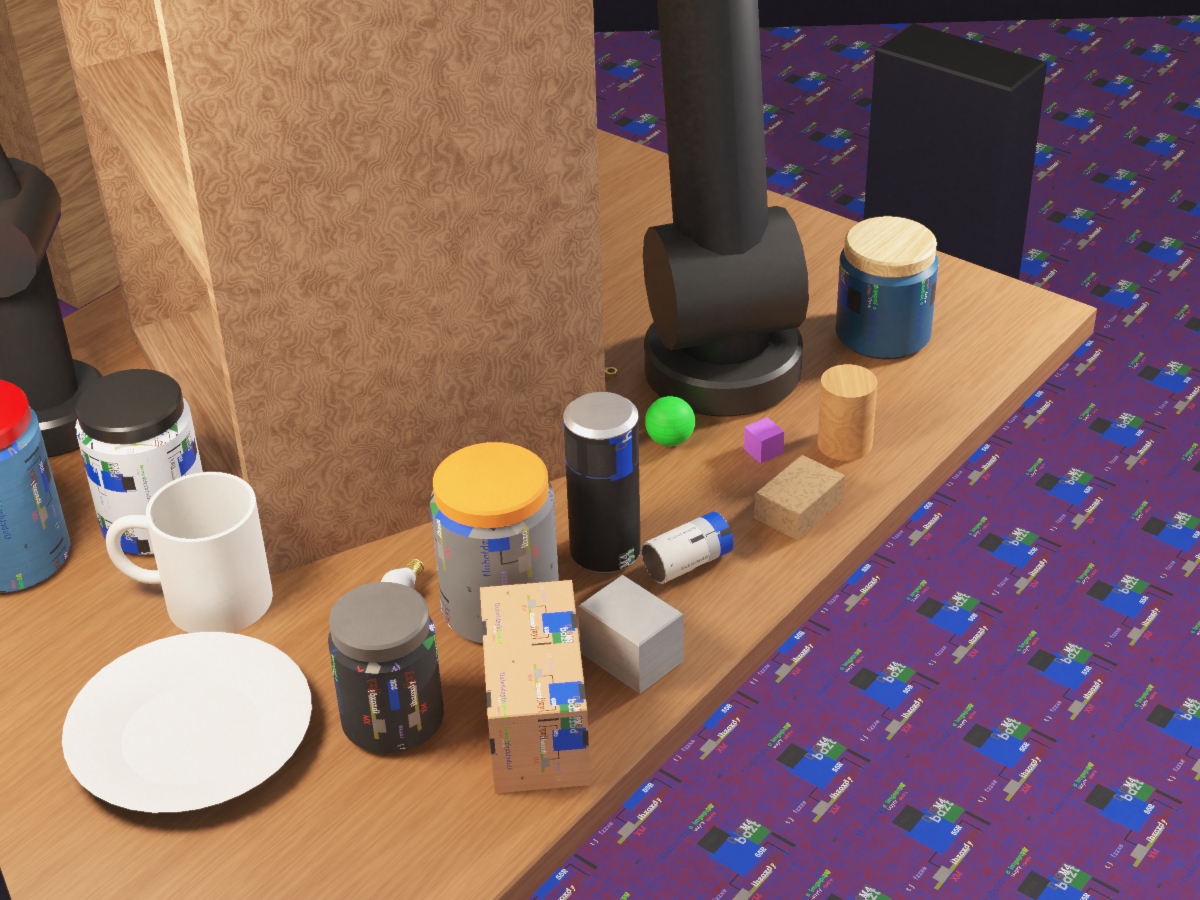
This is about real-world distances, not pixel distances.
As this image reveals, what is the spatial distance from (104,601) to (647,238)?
0.514m

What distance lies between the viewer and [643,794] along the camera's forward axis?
93.82 inches

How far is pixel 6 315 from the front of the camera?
146.1 centimetres

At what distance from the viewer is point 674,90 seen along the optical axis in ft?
4.735

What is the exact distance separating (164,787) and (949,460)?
0.660 meters

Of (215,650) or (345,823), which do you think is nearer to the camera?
(345,823)

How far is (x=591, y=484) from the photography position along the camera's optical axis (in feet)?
4.403

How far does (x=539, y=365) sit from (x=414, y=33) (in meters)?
0.297

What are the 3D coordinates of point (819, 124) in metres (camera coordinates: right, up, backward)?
(0.434, 0.643, -3.733)

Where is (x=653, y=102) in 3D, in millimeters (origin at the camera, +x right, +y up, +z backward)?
(108, 704, -3823)

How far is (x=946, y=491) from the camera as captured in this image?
9.299 feet

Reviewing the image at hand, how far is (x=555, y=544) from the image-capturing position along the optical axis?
4.347 feet

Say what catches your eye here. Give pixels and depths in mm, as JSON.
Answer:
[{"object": "jar", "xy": [887, 288], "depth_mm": 1550}, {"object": "cylinder", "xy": [847, 412], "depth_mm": 1466}]

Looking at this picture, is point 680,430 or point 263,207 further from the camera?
point 680,430

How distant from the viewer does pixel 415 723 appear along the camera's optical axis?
1247 millimetres

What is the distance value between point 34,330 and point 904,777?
4.385ft

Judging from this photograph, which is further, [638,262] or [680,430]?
[638,262]

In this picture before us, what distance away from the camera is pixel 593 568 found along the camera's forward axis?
4.567 ft
